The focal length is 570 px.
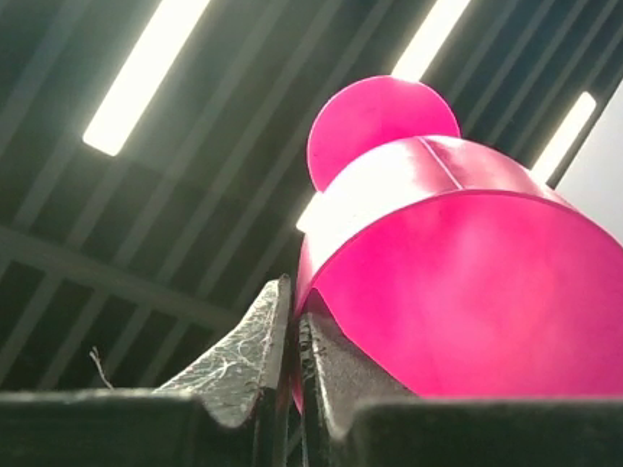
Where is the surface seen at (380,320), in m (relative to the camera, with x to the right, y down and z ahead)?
(0.021, 0.026, 0.172)

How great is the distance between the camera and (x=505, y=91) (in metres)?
2.285

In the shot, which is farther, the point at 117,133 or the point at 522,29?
the point at 522,29

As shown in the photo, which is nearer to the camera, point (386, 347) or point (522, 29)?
point (386, 347)

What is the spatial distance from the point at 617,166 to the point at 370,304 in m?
0.659

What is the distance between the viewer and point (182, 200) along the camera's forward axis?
69.29 inches

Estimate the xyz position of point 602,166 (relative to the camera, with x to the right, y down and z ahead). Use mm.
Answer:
(372, -85, 728)

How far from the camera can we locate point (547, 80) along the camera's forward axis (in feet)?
7.696

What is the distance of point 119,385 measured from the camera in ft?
6.267

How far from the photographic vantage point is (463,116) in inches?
87.83

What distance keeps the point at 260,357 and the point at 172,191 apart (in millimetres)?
1703

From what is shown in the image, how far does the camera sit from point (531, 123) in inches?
94.24

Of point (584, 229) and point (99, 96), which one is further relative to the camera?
point (99, 96)

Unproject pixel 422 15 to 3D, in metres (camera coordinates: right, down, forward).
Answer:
(0.383, -0.752, 1.948)

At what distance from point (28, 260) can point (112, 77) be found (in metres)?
0.559

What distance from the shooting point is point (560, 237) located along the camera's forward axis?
14.4cm

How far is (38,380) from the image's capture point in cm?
177.1

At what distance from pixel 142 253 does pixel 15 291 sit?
14.83 inches

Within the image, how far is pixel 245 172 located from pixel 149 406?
71.41 inches

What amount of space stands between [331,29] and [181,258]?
34.40 inches

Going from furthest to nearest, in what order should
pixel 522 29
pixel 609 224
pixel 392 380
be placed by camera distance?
pixel 522 29, pixel 609 224, pixel 392 380

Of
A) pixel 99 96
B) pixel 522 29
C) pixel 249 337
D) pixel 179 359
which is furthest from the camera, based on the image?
pixel 522 29

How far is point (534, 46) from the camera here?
7.415 feet
